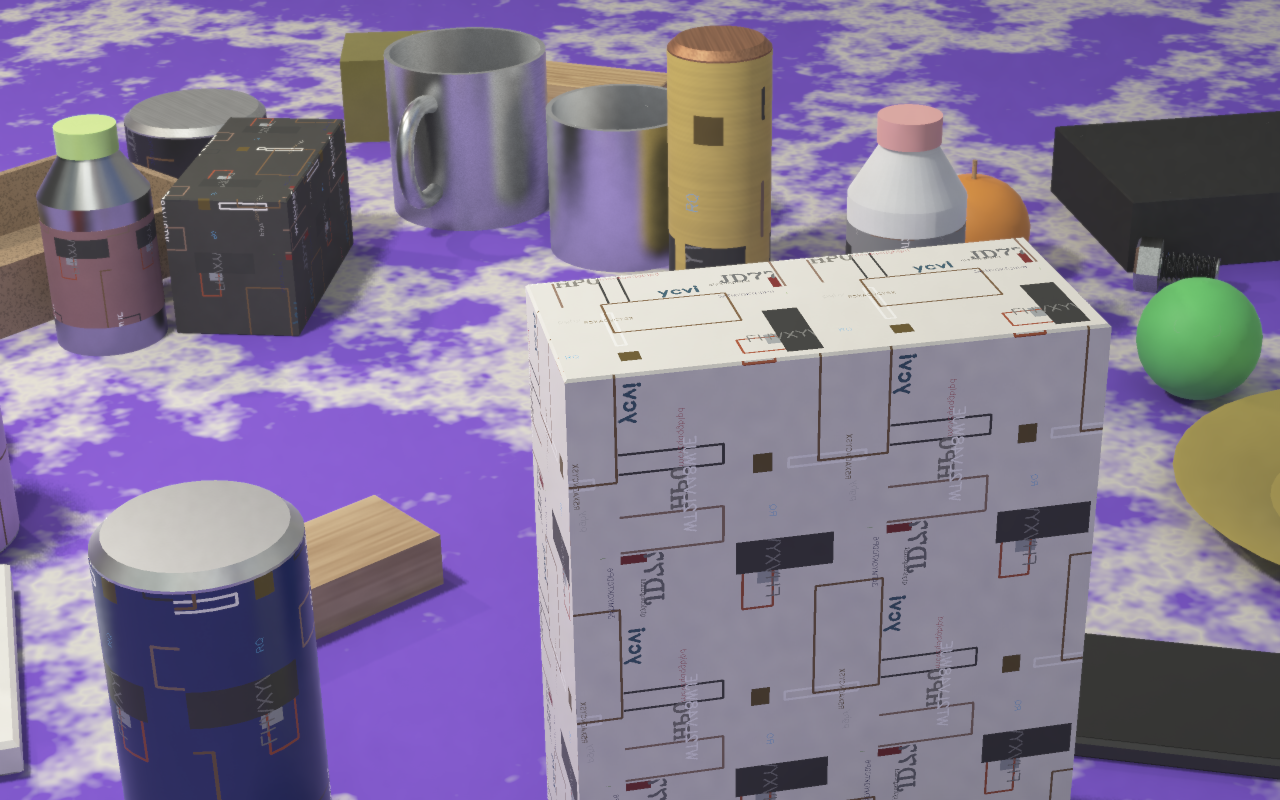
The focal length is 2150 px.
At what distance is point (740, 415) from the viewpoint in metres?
0.58

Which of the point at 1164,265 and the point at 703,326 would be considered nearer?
the point at 703,326

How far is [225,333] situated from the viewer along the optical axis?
1.09m

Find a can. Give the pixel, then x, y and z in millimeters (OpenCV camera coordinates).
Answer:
[719, 147], at (40, -126, 1072)

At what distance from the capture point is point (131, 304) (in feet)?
3.48

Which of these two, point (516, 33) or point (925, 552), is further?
point (516, 33)

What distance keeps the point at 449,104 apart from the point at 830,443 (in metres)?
0.63

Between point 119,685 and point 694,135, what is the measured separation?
504mm

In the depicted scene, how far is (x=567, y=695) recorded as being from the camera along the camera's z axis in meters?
0.62

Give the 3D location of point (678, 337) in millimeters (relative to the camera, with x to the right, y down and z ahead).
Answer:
(10, -17, 586)

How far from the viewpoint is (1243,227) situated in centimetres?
113.7

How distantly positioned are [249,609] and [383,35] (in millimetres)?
787

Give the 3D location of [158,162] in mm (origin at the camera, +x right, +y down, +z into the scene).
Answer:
(-286, -141, 1276)

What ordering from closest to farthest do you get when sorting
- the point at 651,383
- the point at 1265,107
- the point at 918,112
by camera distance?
1. the point at 651,383
2. the point at 918,112
3. the point at 1265,107

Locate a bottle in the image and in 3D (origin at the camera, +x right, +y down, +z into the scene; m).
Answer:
[100, 243], at (-0.261, -0.076, 1.040)

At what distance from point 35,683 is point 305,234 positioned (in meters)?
0.35

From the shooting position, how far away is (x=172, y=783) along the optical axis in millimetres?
665

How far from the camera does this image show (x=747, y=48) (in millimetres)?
1058

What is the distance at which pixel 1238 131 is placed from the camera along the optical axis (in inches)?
47.90
